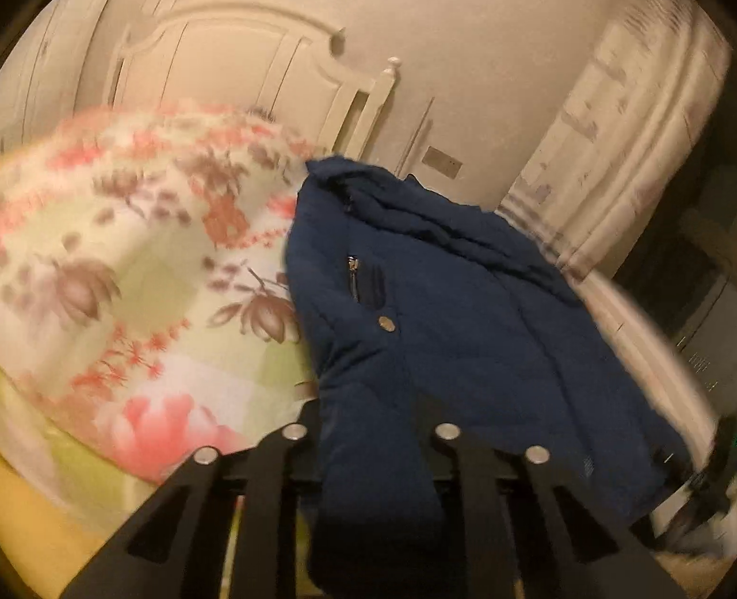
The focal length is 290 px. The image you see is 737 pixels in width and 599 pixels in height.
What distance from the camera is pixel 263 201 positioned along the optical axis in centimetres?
29.3

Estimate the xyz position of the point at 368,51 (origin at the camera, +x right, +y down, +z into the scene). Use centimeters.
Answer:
(-0.5, -105.2, 92.3)

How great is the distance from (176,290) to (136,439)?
101 mm

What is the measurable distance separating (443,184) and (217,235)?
127.4cm

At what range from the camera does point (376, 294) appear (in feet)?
0.76

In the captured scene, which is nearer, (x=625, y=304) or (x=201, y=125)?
(x=201, y=125)

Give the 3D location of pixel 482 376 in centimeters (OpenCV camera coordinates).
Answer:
(8.1, 5.4, 19.4)

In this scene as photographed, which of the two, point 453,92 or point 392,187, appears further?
point 453,92

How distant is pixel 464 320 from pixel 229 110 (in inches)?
20.56

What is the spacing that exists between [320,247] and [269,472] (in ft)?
0.68

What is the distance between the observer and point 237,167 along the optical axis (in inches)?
10.97

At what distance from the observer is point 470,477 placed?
61mm

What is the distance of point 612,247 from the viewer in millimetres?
649

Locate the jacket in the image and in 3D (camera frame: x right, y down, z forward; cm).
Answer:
[421,324], at (4.0, 1.9, 22.0)

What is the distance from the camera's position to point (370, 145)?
118.6 cm

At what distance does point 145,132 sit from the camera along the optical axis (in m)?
0.23

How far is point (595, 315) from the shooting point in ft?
1.96

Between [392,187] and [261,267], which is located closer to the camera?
[261,267]
